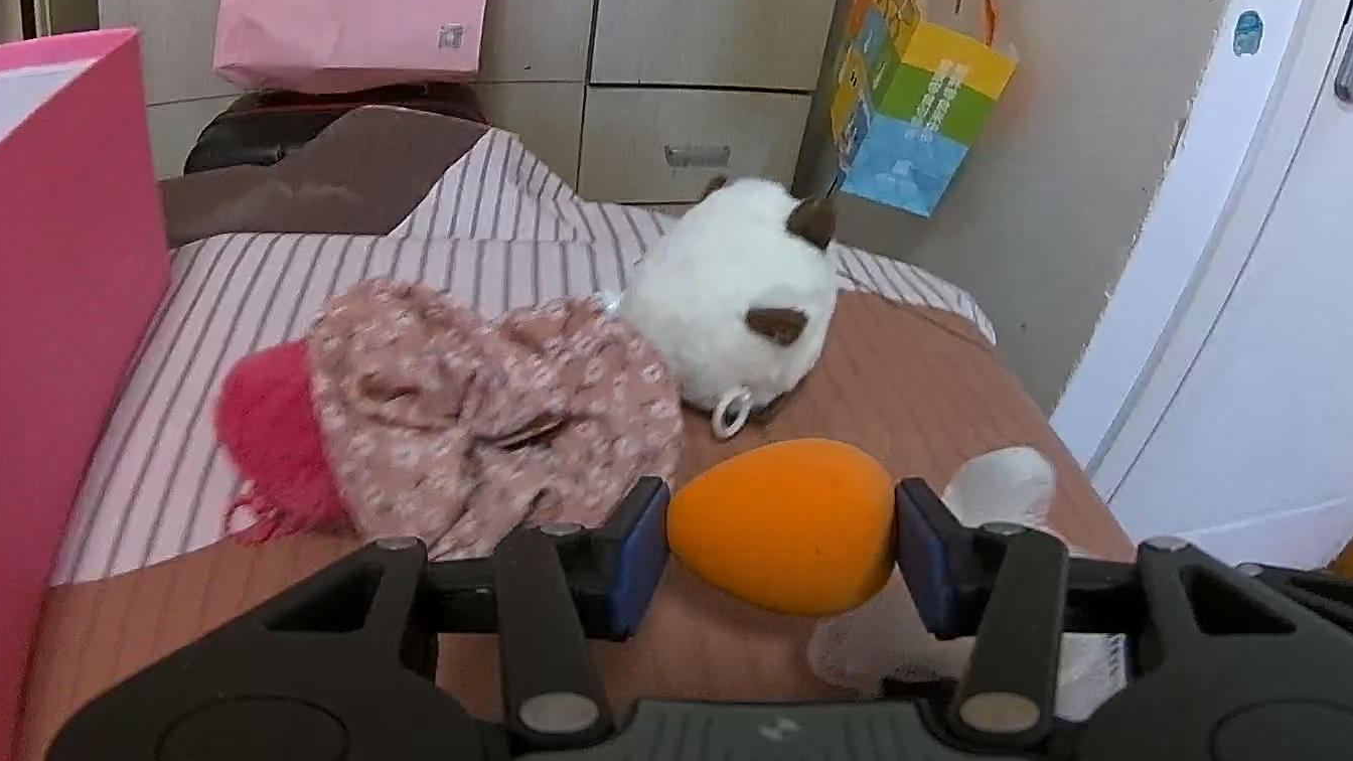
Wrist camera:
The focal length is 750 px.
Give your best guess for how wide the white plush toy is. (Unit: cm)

7.3 cm

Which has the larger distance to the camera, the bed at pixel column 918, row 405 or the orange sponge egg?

the bed

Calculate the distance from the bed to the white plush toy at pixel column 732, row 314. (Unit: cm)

10.0 cm

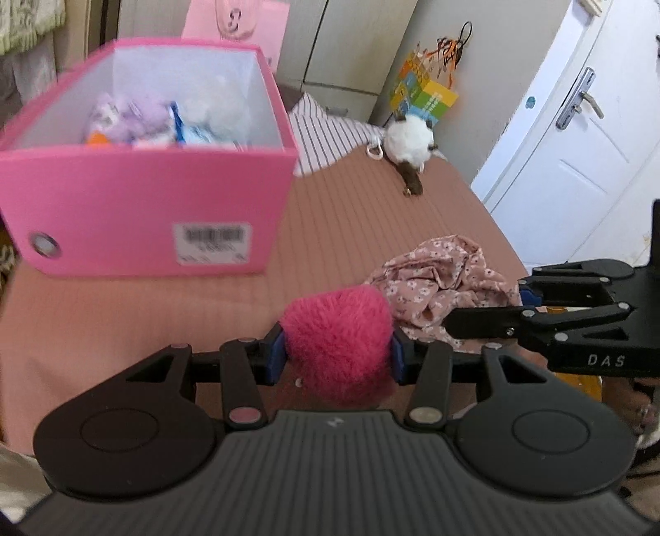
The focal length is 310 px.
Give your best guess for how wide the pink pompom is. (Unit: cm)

4.7 cm

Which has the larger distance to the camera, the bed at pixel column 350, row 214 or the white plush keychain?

the white plush keychain

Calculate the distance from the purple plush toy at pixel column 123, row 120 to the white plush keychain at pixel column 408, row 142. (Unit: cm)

36.1 cm

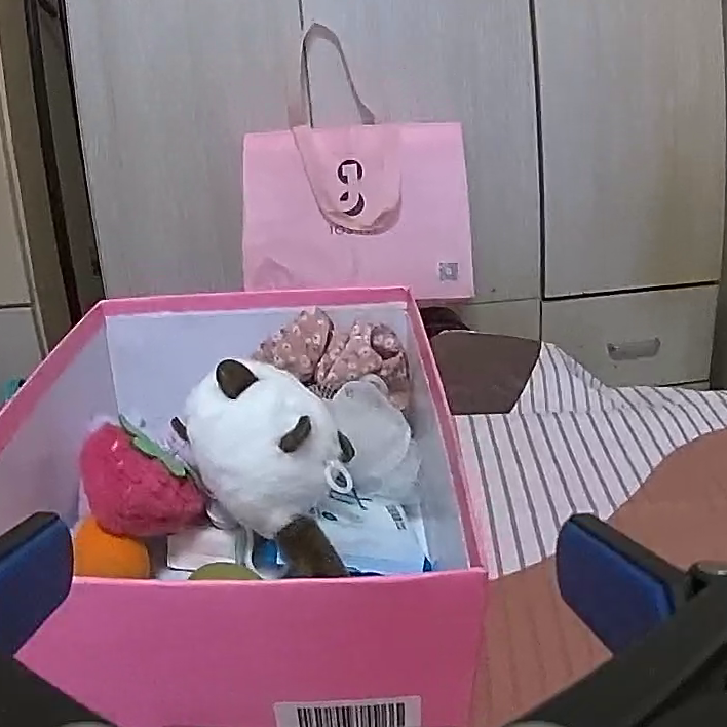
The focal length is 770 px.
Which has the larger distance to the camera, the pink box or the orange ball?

the orange ball

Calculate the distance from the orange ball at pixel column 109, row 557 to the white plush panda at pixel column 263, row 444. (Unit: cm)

9.8 cm

